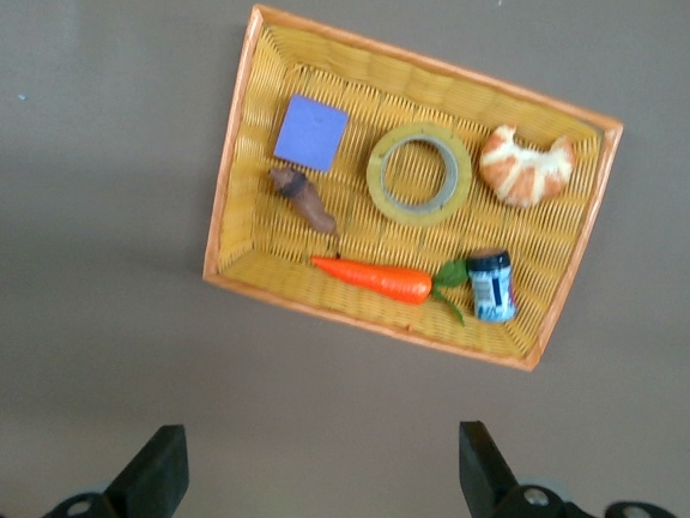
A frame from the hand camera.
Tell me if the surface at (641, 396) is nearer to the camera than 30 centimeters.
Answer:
no
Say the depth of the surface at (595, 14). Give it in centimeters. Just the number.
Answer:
50.4
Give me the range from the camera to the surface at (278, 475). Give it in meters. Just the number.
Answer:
0.624
